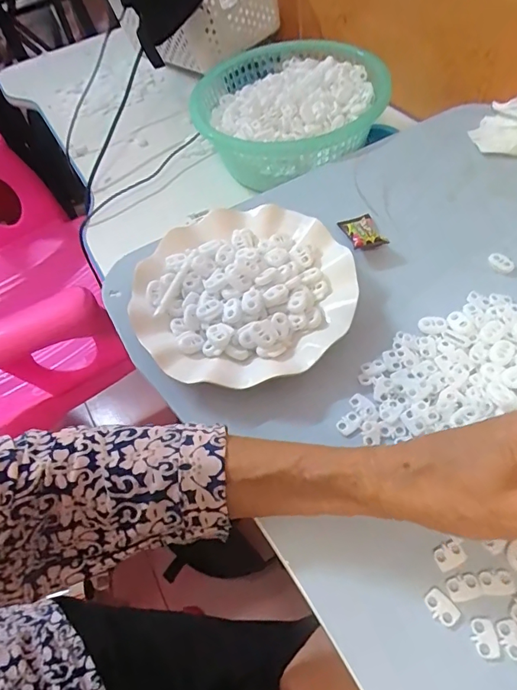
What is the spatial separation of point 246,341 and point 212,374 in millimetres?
37

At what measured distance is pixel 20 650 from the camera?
35.2 centimetres

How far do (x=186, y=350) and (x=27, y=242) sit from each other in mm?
843

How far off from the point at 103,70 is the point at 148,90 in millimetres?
95

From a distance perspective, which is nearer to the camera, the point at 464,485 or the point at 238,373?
the point at 464,485

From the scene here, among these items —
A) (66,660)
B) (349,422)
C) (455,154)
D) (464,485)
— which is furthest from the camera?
(455,154)

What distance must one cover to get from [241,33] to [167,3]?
0.208m

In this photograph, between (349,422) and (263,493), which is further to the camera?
(349,422)

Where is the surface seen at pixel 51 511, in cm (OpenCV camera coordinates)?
(-12.3, 9.9, 27.2)

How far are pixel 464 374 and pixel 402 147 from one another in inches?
11.37

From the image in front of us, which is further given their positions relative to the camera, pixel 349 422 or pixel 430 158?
pixel 430 158

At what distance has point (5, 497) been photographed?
0.836 feet

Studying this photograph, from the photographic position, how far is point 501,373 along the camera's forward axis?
323 millimetres

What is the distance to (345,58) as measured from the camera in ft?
1.965

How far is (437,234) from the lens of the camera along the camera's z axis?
1.397 ft

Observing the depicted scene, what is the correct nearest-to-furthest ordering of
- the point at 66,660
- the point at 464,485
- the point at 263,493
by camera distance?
the point at 464,485
the point at 263,493
the point at 66,660

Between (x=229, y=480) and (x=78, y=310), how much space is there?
409 millimetres

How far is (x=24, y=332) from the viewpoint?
573 mm

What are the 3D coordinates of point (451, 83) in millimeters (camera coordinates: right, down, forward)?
(247, -334, 588)

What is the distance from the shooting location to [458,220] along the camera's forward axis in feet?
1.425

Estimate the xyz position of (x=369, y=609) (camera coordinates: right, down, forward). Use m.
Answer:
(0.063, 0.151, 0.262)

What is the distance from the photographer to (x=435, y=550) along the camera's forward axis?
0.896ft

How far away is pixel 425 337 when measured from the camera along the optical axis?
1.172 feet
